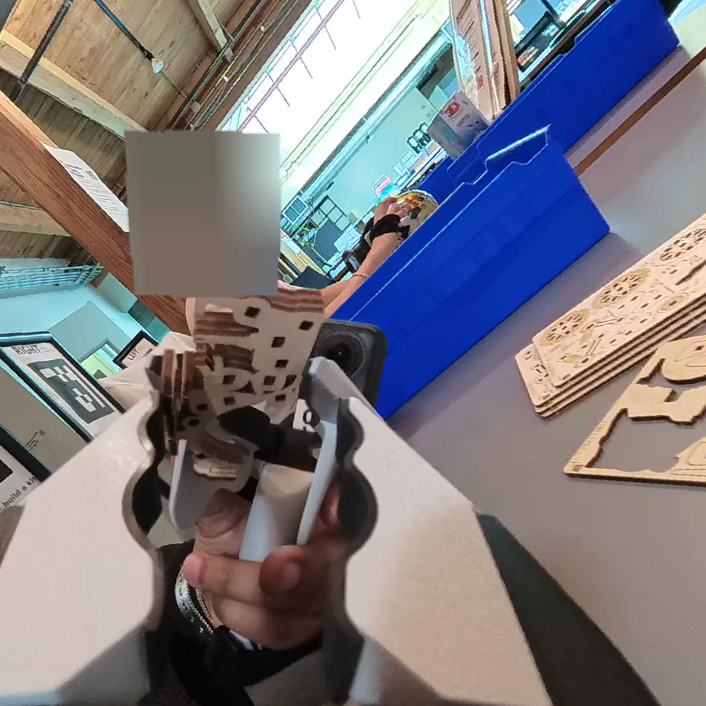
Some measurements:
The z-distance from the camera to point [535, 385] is 35.1 centimeters.
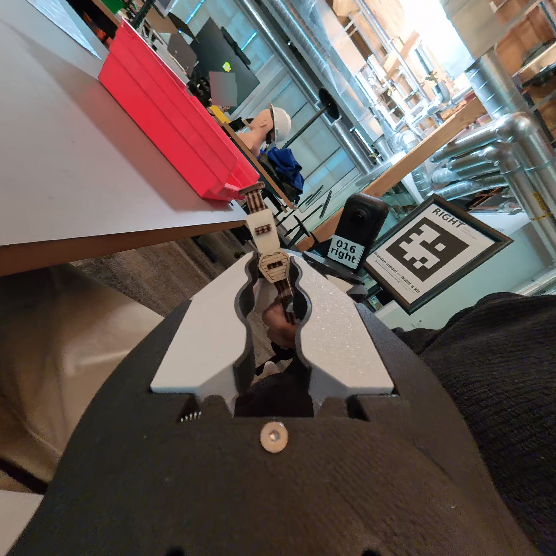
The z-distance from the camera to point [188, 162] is 42.6 centimeters.
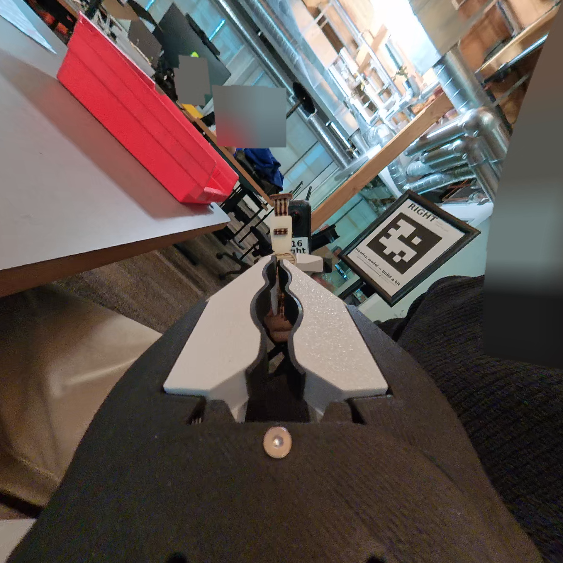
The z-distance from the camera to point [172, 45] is 477.9 centimeters.
